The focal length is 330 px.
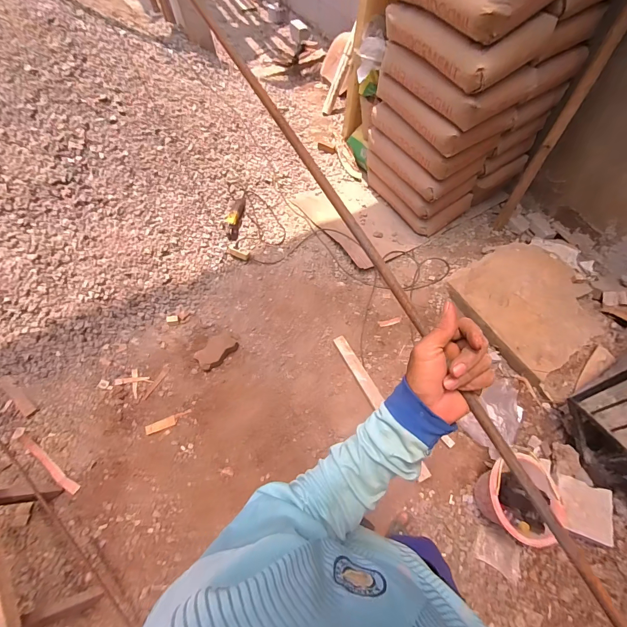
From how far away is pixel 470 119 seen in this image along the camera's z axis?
1382mm

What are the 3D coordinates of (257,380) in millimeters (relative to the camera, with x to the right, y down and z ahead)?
(-282, 345, 1654)

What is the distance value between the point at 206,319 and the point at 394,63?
64.21 inches

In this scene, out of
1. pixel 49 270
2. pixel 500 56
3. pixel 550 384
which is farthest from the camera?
pixel 49 270

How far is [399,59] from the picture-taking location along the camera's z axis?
1549 mm

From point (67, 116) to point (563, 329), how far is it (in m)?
2.879

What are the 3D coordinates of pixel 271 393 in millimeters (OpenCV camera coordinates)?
(-202, 401, 1605)

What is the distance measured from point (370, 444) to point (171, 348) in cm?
165.1

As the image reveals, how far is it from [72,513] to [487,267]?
2.231m

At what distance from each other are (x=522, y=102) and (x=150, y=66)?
2191 millimetres

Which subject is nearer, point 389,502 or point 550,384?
point 389,502

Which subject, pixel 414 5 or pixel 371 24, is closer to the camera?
pixel 414 5

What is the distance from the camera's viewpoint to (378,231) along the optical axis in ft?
6.953

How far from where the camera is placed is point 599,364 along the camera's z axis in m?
1.431

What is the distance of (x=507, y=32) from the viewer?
1.195 metres

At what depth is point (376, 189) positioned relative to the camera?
2259 mm

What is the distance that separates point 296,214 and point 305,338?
3.073ft

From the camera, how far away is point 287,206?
7.414 ft

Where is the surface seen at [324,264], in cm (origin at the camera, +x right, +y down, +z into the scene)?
(7.2, -30.1, 202.7)

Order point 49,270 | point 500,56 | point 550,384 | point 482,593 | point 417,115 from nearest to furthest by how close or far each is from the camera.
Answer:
point 482,593
point 500,56
point 550,384
point 417,115
point 49,270

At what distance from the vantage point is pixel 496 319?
157.9cm

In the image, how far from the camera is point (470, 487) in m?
1.279

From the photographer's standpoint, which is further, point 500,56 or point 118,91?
point 118,91
